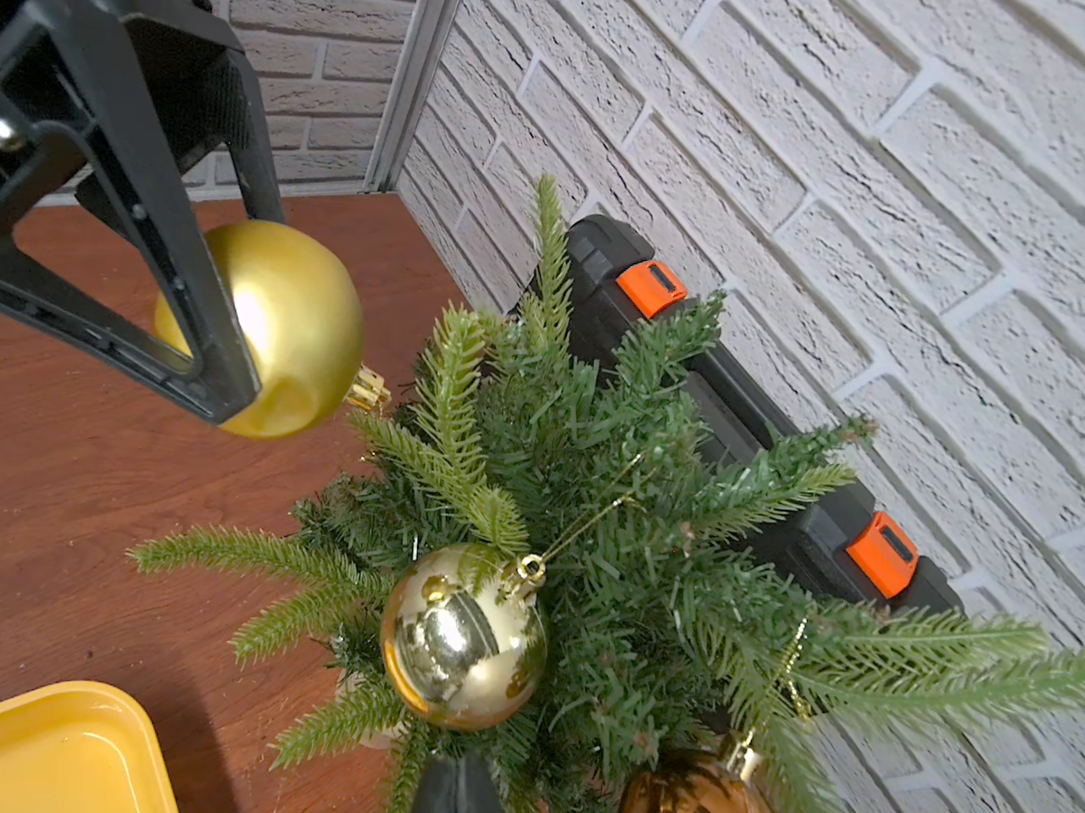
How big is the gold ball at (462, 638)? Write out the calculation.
Actual size ≈ 5.8 cm
Edge pixels: (446, 548), (479, 729)
Size in the image = √((479 - 446)² + (729 - 548)²) = 184 px
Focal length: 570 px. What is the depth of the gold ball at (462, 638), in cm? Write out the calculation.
Depth = focal length · actual size / size in the image = 570 · 5.8 / 184 = 18.0 cm
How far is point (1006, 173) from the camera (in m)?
0.399
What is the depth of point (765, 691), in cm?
19.6
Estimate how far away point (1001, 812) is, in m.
0.504
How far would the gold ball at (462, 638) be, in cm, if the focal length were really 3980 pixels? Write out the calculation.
Depth = focal length · actual size / size in the image = 3980 · 5.8 / 184 = 125.5 cm
